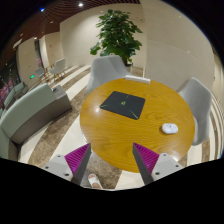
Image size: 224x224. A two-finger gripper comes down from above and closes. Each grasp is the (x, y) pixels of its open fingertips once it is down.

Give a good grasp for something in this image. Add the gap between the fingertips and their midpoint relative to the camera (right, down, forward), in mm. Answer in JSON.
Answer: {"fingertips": [[163, 122], [166, 137]], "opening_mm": 88, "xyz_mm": [271, 93, 384]}

